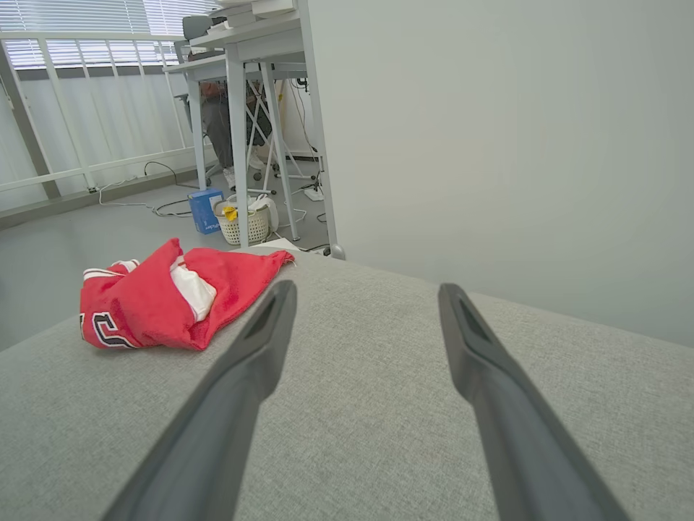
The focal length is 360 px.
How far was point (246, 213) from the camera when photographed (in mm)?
1171

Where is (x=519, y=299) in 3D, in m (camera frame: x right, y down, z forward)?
(0.274, 0.063, 0.558)

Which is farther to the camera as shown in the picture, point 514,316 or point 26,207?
point 26,207

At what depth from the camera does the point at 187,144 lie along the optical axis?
2651mm

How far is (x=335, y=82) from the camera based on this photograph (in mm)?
628

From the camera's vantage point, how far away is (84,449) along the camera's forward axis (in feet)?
0.743

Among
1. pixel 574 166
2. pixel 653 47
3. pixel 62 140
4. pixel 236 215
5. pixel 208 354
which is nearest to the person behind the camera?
pixel 208 354

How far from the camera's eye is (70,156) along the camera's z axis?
2.158 meters

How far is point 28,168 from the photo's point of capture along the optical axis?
2.027 metres

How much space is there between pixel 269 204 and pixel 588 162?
46.54 inches

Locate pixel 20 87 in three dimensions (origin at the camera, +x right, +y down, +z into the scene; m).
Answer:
(-1.805, -0.958, 1.903)

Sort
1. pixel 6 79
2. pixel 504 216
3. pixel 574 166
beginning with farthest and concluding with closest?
pixel 6 79
pixel 504 216
pixel 574 166

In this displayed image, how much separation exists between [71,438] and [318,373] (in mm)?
172

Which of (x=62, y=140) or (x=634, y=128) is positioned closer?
(x=634, y=128)

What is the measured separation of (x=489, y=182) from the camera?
1.701ft

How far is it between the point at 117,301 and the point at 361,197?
470 millimetres

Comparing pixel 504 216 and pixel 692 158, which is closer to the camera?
pixel 692 158

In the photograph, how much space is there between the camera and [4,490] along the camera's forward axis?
207 mm

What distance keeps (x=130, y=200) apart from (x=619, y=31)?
265.6cm

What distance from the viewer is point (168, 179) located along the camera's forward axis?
253.7cm

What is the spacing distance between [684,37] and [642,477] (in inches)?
16.37

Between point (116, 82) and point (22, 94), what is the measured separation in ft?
1.671

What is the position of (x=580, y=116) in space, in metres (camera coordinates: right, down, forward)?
(0.281, -0.174, 0.417)
